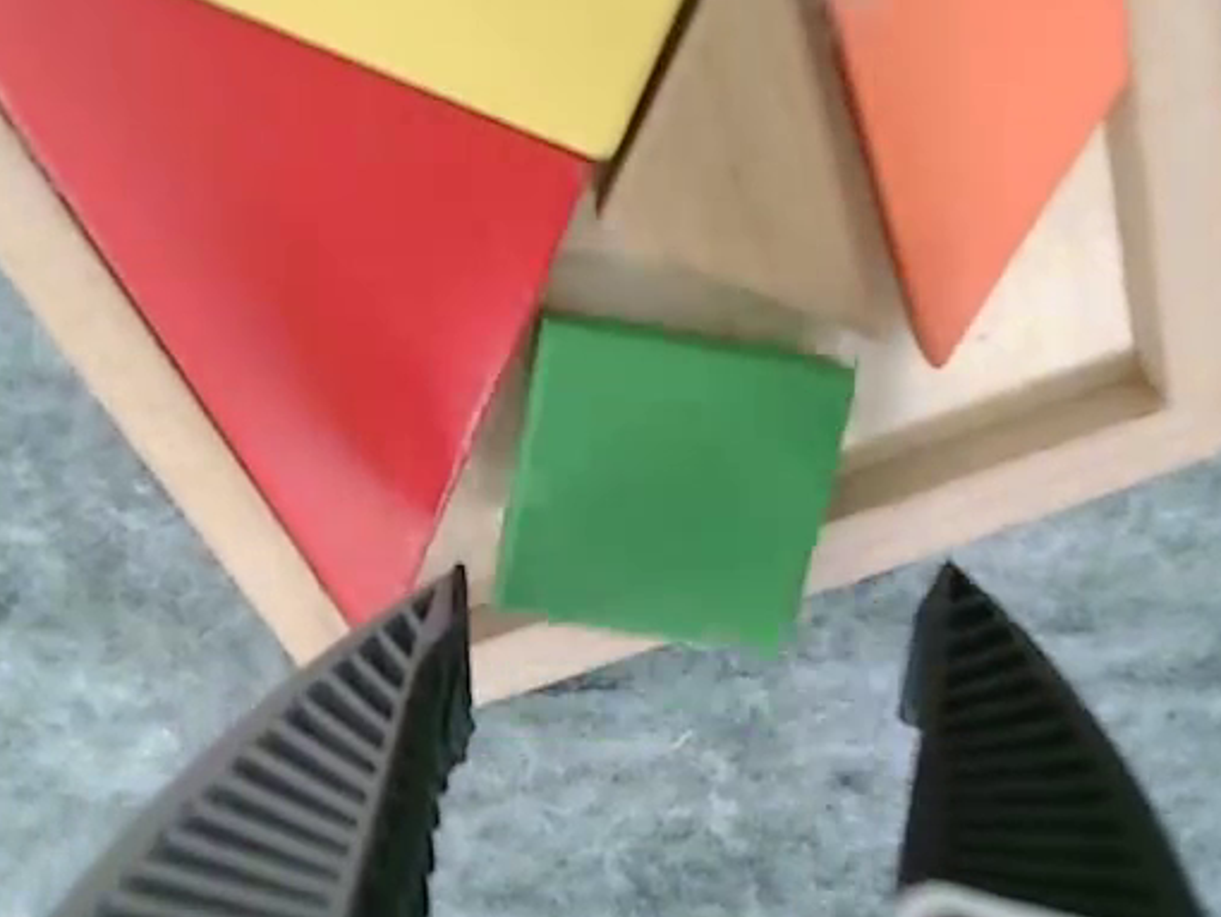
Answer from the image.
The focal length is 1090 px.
**Grasp planning: width of the green square seen at [669, 482]? Measure in metres. No need to be exact. Digits only.**
0.03

**The square wooden tray seen at [1183, 185] is how far from the camera? Measure in metres. No need to be exact. Digits only.**
0.11

**How distant is the red triangle seen at [274, 233] from the square wooden tray seen at [1183, 185]? Measure in metres. No need to be exact. Digits only.**
0.09

